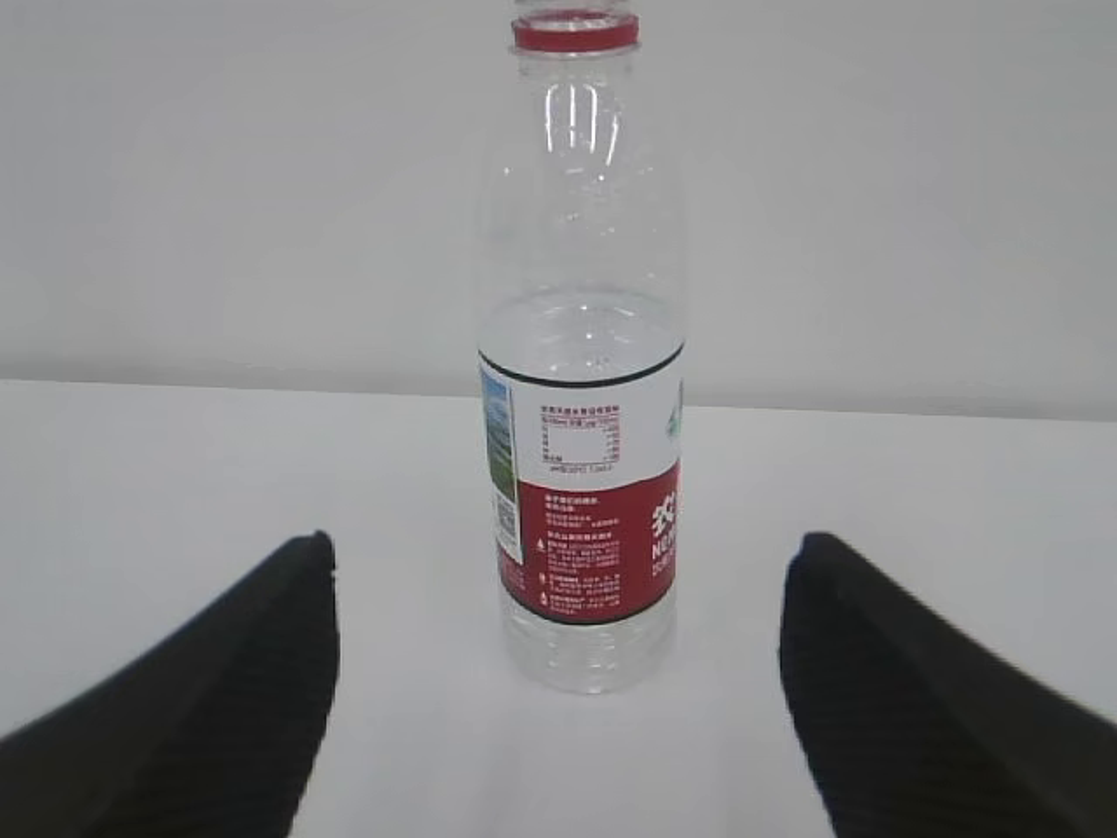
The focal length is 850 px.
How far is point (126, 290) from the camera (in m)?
0.48
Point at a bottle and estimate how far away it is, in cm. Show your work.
Pixel: (580, 266)
Edge pixels: (479, 346), (681, 346)
Apparent size = 681 - 479 = 202 px
Actual size ≈ 5.7 cm
Distance from the camera = focal length * actual size / apparent size = 850 * 5.7 / 202 = 24.0 cm
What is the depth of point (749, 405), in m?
0.47
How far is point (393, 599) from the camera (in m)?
0.34
